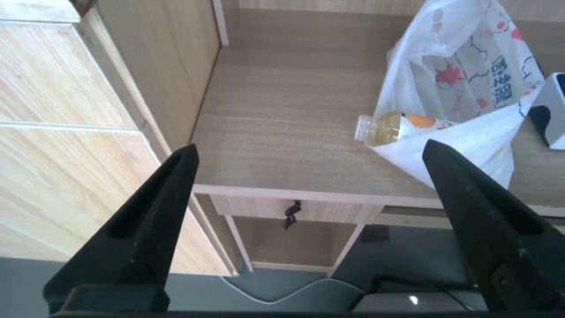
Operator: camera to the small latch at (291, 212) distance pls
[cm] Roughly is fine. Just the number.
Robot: 45
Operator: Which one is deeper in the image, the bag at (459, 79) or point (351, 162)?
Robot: bag at (459, 79)
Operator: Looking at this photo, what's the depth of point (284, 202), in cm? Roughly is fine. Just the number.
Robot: 45
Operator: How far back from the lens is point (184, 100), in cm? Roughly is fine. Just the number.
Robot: 42
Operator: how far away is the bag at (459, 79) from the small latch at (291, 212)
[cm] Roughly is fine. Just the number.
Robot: 39
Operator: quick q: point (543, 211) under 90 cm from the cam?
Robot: Yes
